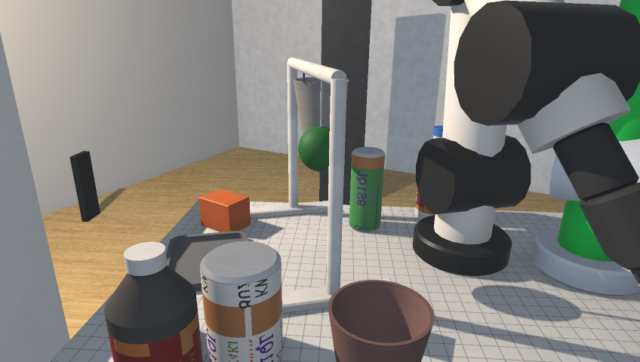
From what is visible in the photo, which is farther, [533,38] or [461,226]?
[461,226]

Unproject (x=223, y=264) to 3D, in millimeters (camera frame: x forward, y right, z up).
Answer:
(370, -86, -75)

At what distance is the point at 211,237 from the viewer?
25.32 inches

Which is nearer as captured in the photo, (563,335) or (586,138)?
(586,138)

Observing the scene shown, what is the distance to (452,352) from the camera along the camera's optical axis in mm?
423

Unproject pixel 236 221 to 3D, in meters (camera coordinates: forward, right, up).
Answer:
(0.670, -0.135, -0.066)

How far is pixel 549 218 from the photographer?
746 millimetres

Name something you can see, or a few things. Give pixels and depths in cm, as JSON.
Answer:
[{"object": "block", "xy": [225, 211], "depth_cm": 65.4}, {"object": "bottle", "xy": [152, 311], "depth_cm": 30.6}, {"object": "can", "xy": [366, 188], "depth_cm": 65.3}, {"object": "ball", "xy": [315, 148], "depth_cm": 48.7}]

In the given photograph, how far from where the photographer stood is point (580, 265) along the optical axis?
0.52 metres

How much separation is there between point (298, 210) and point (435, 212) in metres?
0.26

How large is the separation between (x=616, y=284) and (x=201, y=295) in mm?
515

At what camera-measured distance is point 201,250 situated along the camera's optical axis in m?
0.61

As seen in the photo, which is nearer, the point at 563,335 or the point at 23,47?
the point at 563,335

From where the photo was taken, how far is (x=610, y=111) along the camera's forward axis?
32.4 cm

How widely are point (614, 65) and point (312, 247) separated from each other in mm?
434

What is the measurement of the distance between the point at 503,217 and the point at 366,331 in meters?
0.46

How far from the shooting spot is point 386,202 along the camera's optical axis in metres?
2.86

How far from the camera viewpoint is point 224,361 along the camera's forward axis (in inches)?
14.89
